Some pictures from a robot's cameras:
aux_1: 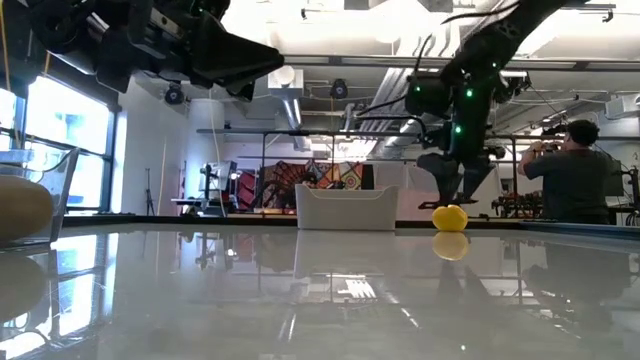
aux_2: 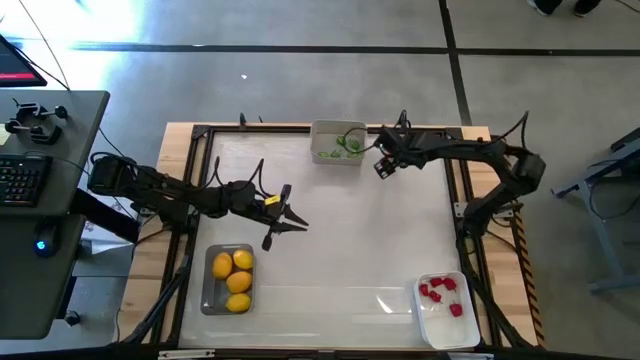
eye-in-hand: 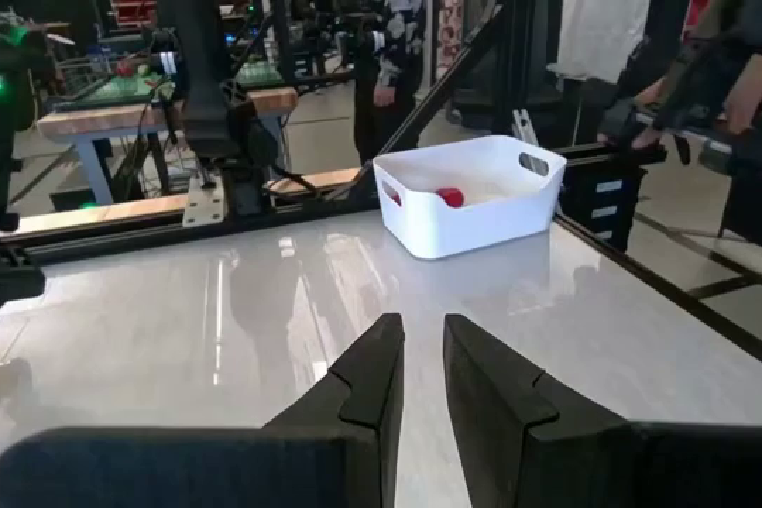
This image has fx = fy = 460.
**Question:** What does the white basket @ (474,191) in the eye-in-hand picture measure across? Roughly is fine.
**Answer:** Approximately 8 inches

